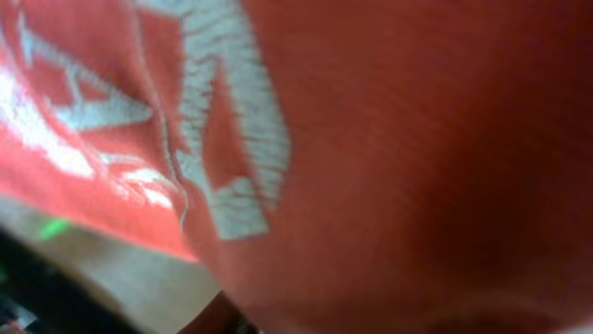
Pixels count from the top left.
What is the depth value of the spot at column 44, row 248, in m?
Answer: 0.220 m.
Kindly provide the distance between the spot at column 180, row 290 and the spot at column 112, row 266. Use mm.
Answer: 56 mm.
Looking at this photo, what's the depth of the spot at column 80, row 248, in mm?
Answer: 191 mm.
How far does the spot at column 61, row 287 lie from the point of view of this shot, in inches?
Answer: 9.4 in.
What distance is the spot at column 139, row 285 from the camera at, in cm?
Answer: 18.1 cm.
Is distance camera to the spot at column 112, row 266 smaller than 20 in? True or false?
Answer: True.
